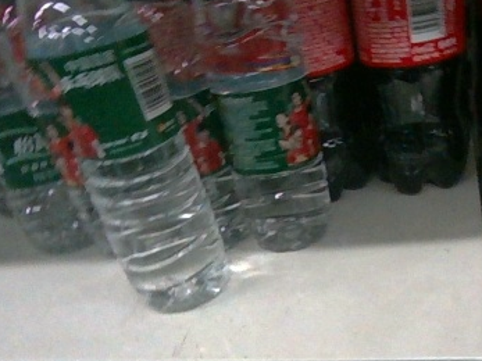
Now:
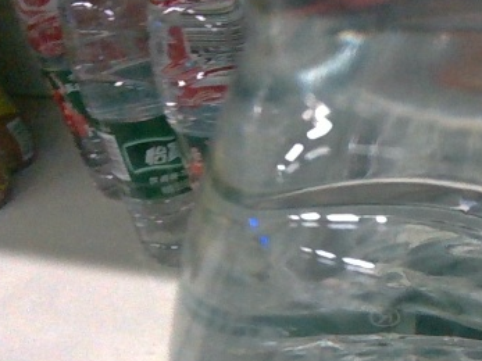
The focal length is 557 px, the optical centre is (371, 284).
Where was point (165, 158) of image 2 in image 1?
[33, 148]
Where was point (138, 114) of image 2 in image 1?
[1, 110]
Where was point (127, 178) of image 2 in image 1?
[1, 171]
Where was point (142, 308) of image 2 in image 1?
[28, 287]
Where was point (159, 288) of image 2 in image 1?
[45, 271]
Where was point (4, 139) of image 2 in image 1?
out of view
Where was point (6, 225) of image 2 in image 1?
out of view
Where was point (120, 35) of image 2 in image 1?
out of view
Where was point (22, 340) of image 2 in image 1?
out of view
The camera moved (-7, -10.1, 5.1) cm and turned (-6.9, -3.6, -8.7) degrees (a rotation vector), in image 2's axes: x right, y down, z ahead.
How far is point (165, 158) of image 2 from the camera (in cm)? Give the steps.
Same point in image 1: (33, 148)
Lens distortion: small
With the camera's turn undone = (33, 148) rotated by (6.9, 3.6, 8.7) degrees = (95, 33)
Shift in y = 33 - 158 = -125 px
Pixels from centre = 33 - 284 = -251 px
Depth = (focal length * move down - pixels from centre * move ahead) / shift = (557 * (-10.1) - (-251) * 5.1) / (-125) = (-5625.7 - (-1280.1)) / (-125) = -4345.6 / (-125) = 34.8 cm
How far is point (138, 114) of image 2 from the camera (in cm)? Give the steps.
Same point in image 1: (1, 110)
Lens distortion: too large to triangulate
Depth ≈ 32.0 cm
